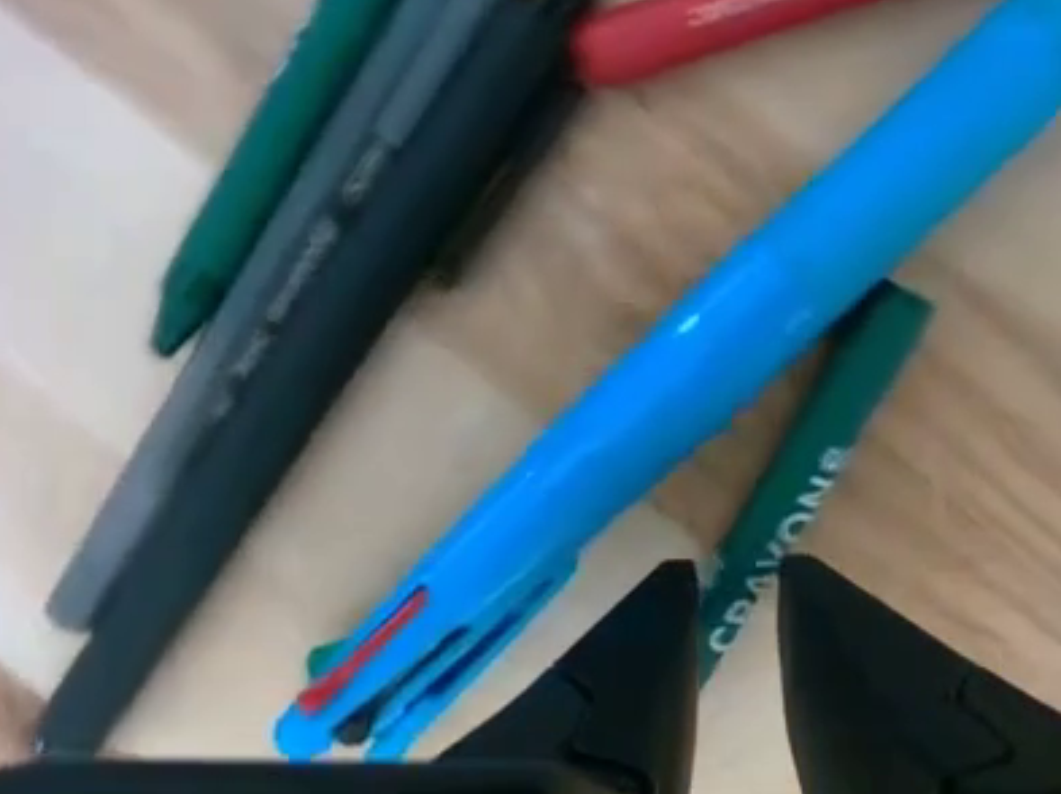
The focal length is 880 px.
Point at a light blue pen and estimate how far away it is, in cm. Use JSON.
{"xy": [735, 360], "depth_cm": 9.7}
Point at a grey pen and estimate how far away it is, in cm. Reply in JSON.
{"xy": [279, 306], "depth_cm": 11.1}
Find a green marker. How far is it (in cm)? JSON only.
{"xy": [813, 482], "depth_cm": 10.9}
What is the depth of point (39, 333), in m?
0.120
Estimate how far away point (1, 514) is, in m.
0.128
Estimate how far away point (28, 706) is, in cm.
13.7
